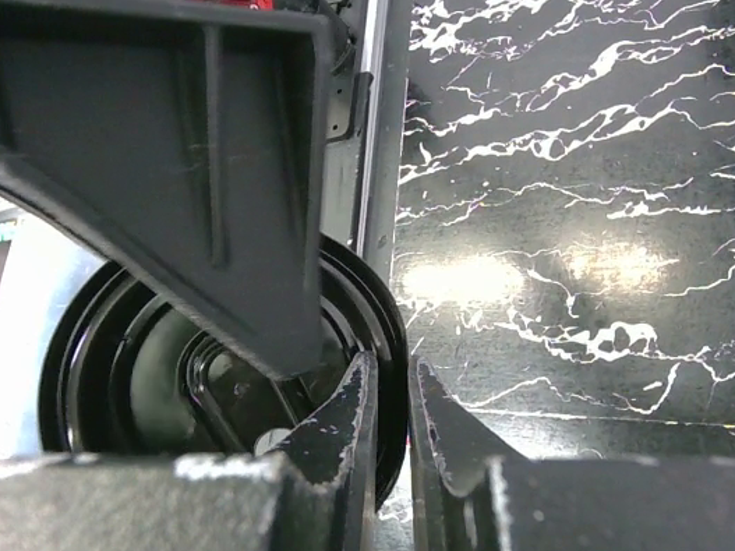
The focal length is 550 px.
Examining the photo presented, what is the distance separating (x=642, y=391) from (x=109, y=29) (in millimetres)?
348

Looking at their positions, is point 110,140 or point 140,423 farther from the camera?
point 140,423

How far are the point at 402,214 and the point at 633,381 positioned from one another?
22.9 centimetres

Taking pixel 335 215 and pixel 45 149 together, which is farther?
pixel 335 215

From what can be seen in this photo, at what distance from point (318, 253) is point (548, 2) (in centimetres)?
42.8

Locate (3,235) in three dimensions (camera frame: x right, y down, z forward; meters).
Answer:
(-0.558, -0.061, 0.869)

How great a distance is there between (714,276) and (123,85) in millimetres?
355

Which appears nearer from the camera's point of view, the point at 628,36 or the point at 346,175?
the point at 628,36

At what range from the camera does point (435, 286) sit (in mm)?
438

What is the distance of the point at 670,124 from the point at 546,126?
0.294 feet

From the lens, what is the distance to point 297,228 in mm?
129

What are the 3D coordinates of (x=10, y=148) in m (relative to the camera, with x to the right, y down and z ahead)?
(-0.058, -0.021, 0.093)

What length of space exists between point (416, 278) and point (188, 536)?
41.4 centimetres

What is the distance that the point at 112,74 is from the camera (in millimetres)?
103

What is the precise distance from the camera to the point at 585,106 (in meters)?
0.414

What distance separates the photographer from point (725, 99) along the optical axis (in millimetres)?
362

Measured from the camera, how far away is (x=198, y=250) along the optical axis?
117 millimetres

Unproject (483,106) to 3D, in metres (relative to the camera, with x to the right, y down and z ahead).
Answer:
(0.098, -0.143, 0.462)

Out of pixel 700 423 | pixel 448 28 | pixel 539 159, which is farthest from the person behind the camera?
pixel 448 28

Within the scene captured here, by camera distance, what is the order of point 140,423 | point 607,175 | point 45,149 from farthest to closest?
point 607,175 > point 140,423 > point 45,149

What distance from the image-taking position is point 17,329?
76.4cm

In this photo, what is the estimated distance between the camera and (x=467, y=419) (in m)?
0.099

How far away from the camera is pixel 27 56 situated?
9.5 cm
